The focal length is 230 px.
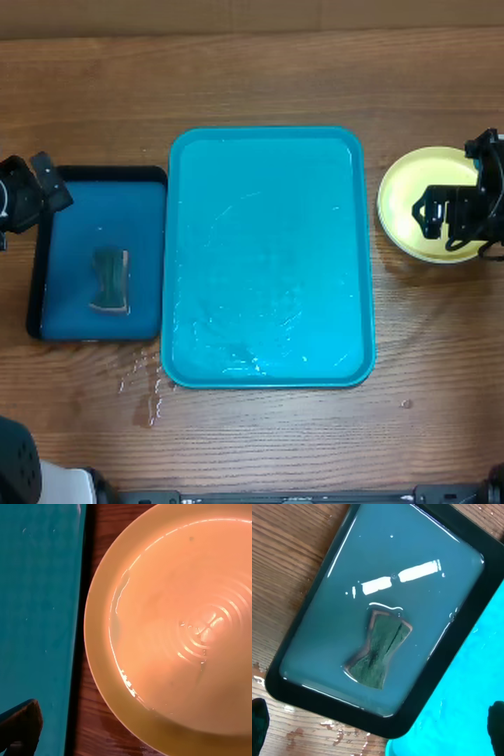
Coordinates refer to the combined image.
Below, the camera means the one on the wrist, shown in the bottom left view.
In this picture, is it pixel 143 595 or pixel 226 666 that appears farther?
pixel 143 595

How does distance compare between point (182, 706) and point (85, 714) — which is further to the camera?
point (85, 714)

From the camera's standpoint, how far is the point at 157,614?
0.176m

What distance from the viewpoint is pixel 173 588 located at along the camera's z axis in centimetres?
17.1

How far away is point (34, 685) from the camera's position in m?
0.229

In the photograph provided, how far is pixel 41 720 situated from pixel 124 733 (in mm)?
108

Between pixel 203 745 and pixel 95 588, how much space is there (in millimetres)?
140

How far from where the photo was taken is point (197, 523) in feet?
0.522

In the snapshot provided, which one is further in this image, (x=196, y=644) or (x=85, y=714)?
(x=85, y=714)

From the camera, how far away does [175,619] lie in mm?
171

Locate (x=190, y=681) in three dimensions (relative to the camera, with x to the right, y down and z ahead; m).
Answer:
(0.049, 0.039, 0.166)

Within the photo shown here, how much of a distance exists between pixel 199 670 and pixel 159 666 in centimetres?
3.1

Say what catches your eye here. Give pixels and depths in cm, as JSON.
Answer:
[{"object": "plate", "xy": [214, 615], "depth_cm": 16.0}]

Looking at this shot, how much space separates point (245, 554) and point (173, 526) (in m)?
0.056

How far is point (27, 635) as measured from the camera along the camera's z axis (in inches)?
9.31

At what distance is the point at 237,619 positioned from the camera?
154mm

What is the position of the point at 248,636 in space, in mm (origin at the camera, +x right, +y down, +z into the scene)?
(86, 5, 151)

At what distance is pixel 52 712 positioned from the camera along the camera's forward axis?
22.0 cm
